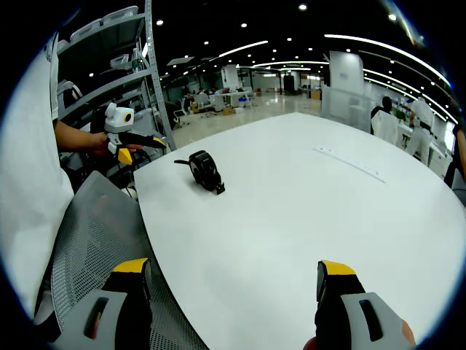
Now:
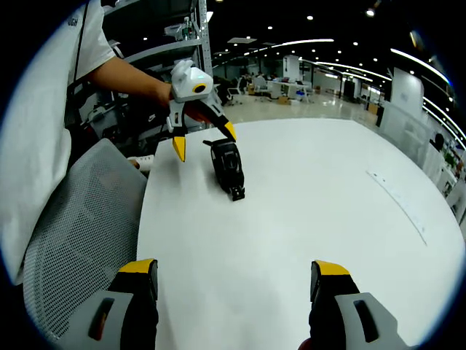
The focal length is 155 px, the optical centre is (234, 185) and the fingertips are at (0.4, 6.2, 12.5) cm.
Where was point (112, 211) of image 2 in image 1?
[120, 233]
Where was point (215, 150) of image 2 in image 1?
[195, 160]
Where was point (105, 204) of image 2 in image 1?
[112, 228]
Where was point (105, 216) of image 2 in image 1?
[116, 239]
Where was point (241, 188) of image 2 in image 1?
[220, 184]
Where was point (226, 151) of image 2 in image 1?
[203, 159]
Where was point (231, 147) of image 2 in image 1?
[206, 155]
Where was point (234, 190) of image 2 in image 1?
[216, 187]
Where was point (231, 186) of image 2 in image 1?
[212, 184]
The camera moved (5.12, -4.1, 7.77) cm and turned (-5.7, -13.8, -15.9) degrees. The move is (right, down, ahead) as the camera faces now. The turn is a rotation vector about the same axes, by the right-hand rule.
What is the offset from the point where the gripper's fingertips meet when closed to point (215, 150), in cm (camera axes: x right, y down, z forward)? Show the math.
In image 1: (195, 160)
Lens distortion: too large to triangulate
Depth ≈ 28.2 cm
Right of the camera = (x - centre x) × depth / focal length = (215 - 234) × 28.2 / 155 = -3.5 cm
Down from the camera = (y - centre y) × depth / focal length = (150 - 185) × 28.2 / 155 = -6.4 cm
Offset = (right, down, depth) - fingertips = (-3.5, -6.4, 28.2) - (0.4, 6.2, 12.5) = (-3.9, -12.6, 15.7) cm
Would closing now pinch that exact spot? no
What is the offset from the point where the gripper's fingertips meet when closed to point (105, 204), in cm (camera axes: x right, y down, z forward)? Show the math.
In image 1: (112, 228)
Lens distortion: too large to triangulate
Depth ≈ 21.6 cm
Right of the camera ≈ -24.7 cm
Down from the camera ≈ 3.6 cm
Offset = (right, down, depth) - fingertips = (-24.7, 3.6, 21.6) - (0.4, 6.2, 12.5) = (-25.1, -2.6, 9.1) cm
Would closing now pinch that exact spot? no
